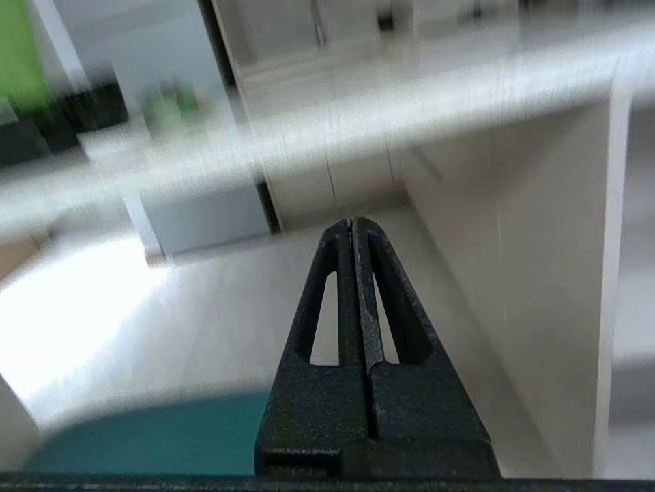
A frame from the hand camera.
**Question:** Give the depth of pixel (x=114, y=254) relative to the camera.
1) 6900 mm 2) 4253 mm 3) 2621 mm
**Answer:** 3

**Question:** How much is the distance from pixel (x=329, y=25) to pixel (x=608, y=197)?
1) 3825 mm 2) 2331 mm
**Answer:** 2

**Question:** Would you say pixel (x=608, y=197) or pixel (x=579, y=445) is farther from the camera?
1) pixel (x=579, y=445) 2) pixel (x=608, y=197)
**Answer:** 1

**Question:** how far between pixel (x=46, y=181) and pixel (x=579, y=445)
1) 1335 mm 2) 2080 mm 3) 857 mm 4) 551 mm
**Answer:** 3

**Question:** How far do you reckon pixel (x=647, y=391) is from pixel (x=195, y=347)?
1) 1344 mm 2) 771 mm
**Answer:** 1

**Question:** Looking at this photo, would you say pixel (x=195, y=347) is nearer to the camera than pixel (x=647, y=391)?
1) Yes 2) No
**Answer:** 2

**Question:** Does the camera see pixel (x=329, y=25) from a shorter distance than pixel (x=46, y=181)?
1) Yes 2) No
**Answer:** 2

